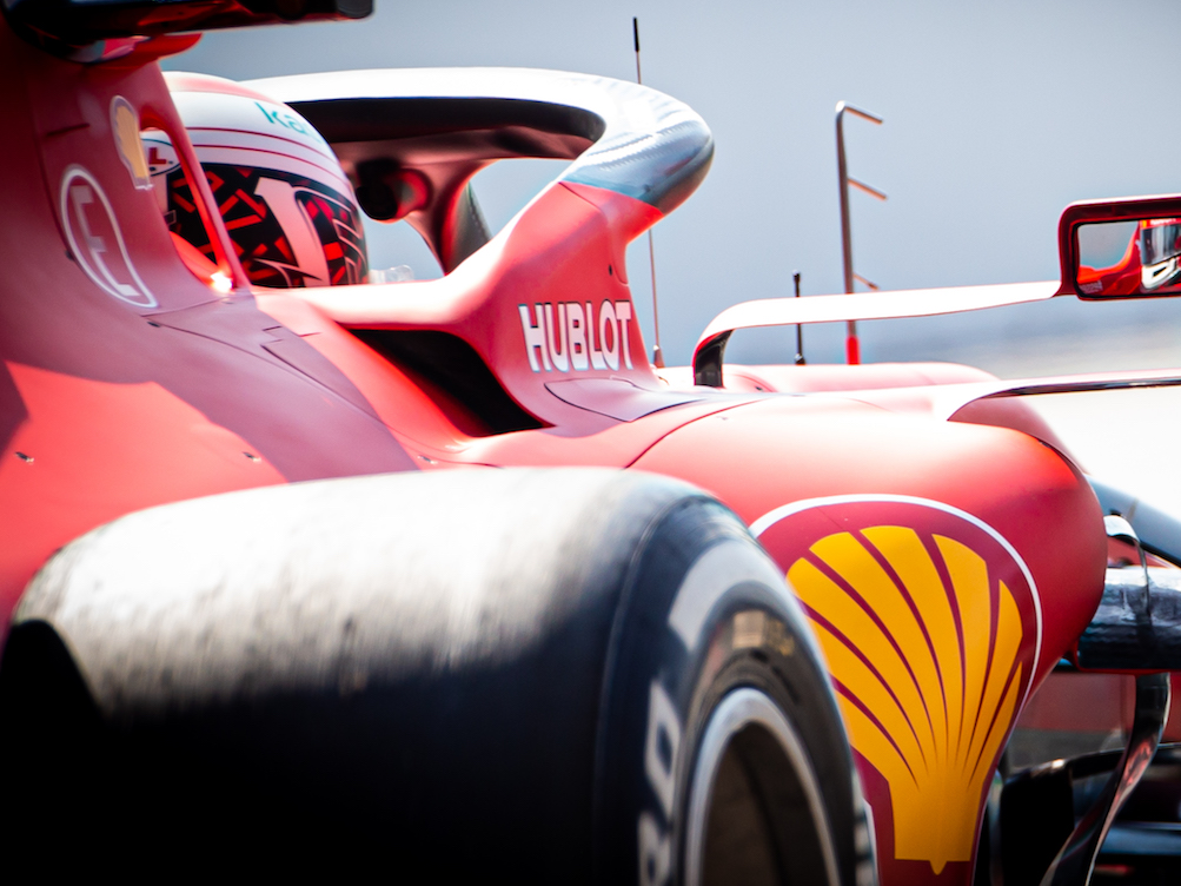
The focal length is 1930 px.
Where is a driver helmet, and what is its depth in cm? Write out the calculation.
Position in the image: (259, 185)
Edges: (166, 75), (362, 282)
Size in pixels = sqrt((362 - 166)^2 + (282 - 75)^2) = 285 px
Real size: about 25.4 cm
Distance from the camera = focal length * real size / size in pixels = 1930 * 25.4 / 285 = 172.0 cm
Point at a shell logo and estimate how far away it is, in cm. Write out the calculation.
Position in the image: (919, 654)
Edges: (878, 497), (969, 859)
Size in pixels = sqrt((969 - 878)^2 + (859 - 497)^2) = 373 px
Real size: about 27.2 cm
Distance from the camera = focal length * real size / size in pixels = 1930 * 27.2 / 373 = 140.7 cm
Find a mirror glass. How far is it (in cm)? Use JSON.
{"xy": [1162, 256], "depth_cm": 172.3}
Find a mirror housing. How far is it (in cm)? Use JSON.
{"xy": [1178, 269], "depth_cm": 173.7}
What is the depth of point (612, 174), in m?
1.68
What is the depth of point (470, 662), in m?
0.95
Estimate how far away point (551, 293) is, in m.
1.56
